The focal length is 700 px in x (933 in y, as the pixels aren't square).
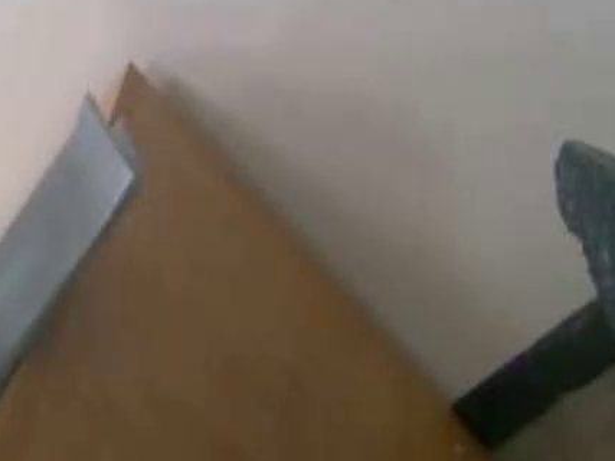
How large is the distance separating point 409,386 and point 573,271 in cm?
15.2

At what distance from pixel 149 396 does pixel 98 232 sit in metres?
0.091

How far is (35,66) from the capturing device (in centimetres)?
52.4

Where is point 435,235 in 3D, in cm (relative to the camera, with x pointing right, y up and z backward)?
(10.3, -0.2, -59.8)

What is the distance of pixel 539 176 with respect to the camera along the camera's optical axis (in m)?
0.571

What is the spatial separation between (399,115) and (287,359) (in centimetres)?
16.4

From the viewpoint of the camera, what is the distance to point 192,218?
48.6cm

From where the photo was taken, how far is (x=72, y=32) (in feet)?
1.678

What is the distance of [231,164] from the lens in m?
0.558

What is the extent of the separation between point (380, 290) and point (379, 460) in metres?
0.123

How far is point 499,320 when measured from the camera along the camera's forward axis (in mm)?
641

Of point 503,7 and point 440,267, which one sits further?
point 440,267

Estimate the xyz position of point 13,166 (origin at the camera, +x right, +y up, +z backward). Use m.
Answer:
(-0.250, 0.040, -0.565)

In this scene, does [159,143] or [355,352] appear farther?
[355,352]

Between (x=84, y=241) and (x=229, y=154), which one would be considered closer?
(x=84, y=241)

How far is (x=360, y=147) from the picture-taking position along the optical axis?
55.9cm

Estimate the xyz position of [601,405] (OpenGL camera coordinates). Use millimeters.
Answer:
(243, -109, -637)

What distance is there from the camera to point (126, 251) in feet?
1.365

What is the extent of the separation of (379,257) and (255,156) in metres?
0.127

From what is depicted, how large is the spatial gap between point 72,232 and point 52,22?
0.228 m

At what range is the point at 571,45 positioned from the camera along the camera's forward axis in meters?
0.522

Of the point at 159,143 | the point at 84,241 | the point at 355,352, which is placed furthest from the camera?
the point at 355,352

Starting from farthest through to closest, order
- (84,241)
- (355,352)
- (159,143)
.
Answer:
(355,352)
(159,143)
(84,241)
